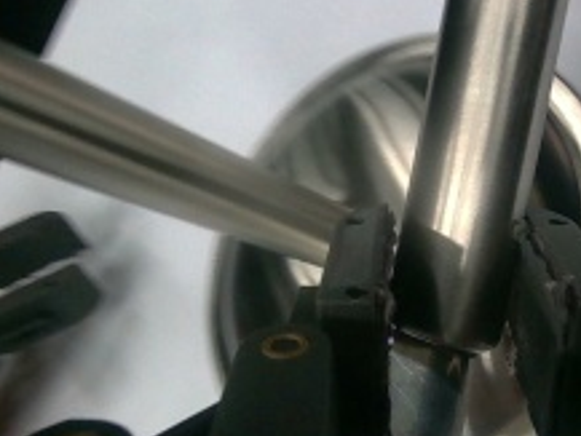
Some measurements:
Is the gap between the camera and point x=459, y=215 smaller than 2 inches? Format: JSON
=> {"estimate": false}
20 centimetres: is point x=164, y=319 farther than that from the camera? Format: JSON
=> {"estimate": true}
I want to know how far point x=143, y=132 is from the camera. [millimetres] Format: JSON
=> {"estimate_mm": 113}
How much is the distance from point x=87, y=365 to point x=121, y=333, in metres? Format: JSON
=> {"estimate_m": 0.025}
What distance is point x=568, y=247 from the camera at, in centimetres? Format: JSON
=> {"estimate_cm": 8.1}
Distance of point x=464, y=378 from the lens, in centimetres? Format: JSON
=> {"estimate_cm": 9.2}
